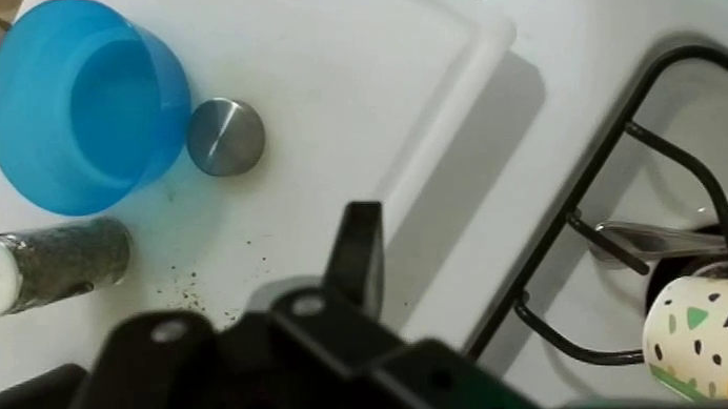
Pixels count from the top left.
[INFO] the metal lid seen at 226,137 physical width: 4cm
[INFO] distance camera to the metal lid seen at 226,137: 44cm
